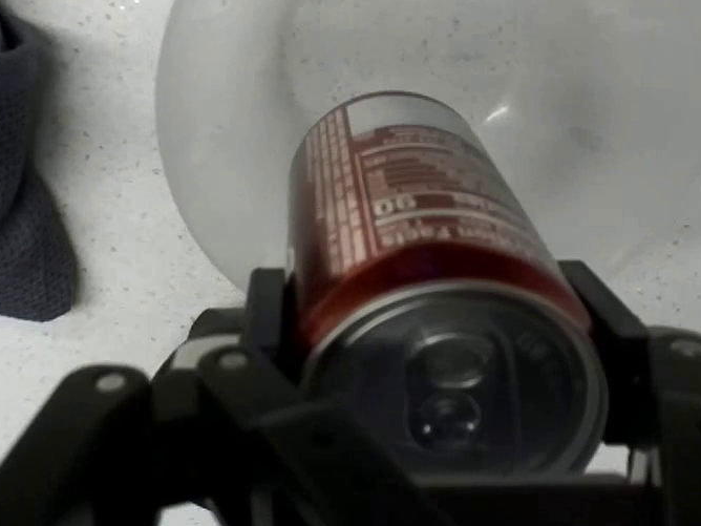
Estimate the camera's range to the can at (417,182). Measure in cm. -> 15 centimetres
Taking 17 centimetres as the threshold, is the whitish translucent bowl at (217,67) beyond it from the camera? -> Yes
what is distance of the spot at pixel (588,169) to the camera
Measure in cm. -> 35 centimetres
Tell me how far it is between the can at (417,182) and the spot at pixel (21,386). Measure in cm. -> 35 centimetres
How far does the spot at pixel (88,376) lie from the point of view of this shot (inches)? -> 5 inches
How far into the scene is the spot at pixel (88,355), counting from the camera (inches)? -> 17 inches
